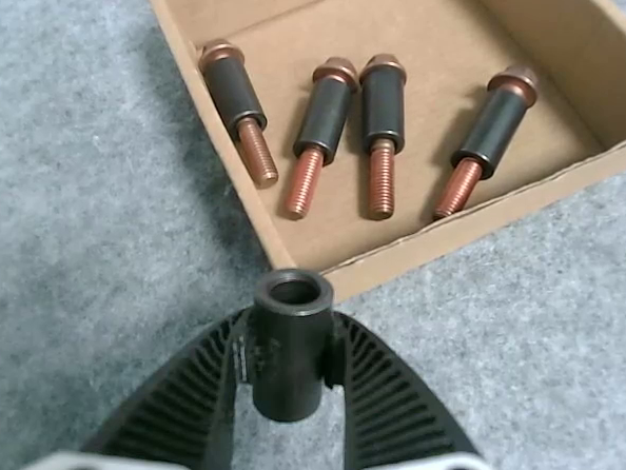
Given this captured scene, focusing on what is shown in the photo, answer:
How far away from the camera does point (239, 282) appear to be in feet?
0.578

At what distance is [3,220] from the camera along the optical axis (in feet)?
0.643

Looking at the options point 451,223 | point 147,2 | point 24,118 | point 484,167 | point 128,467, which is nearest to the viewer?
point 128,467

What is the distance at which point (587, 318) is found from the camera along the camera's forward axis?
0.161 metres

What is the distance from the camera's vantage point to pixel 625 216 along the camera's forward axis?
0.575ft

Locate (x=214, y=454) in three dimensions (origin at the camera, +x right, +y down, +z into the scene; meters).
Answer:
(-0.017, 0.038, 0.082)

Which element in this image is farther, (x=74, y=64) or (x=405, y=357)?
(x=74, y=64)

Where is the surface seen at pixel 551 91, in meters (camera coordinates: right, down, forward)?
(0.101, -0.061, 0.200)

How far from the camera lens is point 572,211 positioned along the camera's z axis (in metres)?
0.178

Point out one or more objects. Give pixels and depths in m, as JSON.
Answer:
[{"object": "sleeve", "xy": [290, 379], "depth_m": 0.116}, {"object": "cardboard box", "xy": [431, 42], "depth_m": 0.217}]

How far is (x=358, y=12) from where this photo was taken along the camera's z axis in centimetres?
23.0

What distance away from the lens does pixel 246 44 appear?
0.744 ft

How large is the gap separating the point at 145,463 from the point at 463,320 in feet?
0.387

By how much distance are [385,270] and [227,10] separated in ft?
0.475

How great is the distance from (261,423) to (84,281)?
0.086 metres

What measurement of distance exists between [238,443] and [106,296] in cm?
7.3

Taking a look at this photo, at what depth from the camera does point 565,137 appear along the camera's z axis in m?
0.190

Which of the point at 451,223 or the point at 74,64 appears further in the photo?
the point at 74,64
